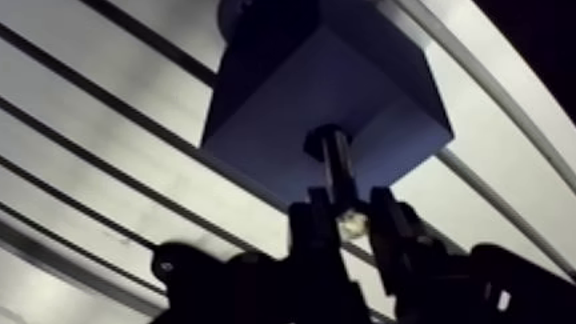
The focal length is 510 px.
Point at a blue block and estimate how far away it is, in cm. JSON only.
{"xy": [322, 66], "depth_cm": 17.9}
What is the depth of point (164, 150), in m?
0.306
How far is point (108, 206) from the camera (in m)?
0.345
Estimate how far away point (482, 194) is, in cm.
31.6
